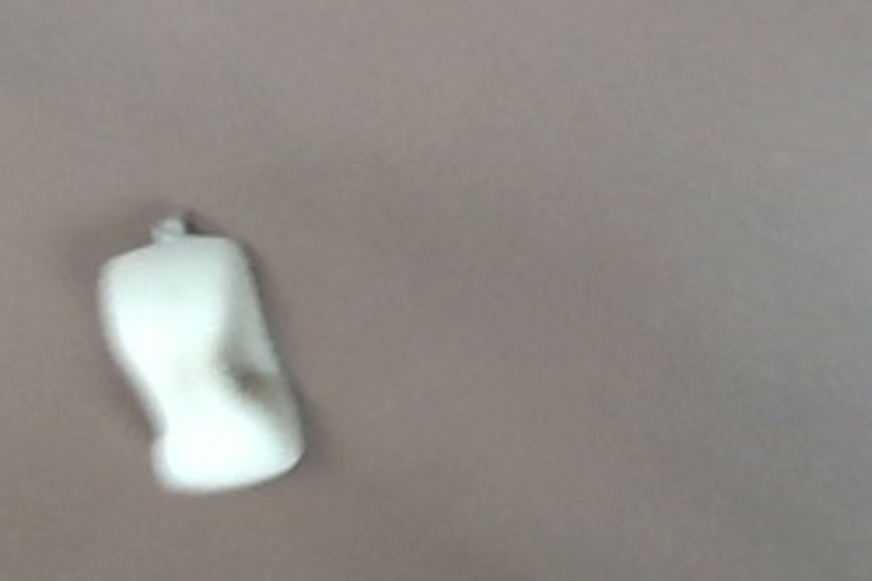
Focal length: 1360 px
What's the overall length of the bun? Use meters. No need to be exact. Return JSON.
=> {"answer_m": 0.07}
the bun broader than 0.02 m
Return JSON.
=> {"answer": true}
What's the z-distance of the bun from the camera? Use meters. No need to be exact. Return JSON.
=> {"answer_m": 0.34}
